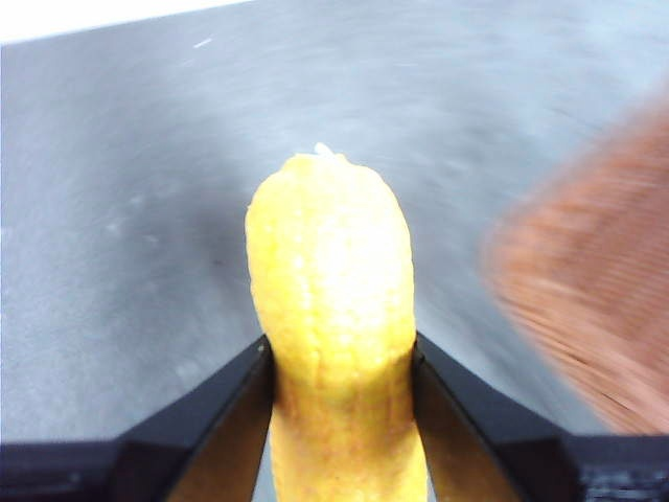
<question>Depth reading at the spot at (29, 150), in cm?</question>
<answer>40.6cm</answer>
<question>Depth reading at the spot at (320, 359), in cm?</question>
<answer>11.9cm</answer>
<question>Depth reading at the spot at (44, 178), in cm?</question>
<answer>39.8cm</answer>
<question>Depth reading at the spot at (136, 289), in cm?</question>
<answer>37.4cm</answer>
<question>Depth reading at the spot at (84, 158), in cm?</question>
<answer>41.2cm</answer>
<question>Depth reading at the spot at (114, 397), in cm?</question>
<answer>33.9cm</answer>
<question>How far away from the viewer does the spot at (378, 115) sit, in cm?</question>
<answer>49.9cm</answer>
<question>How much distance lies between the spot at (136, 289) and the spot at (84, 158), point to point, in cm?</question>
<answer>13.1cm</answer>
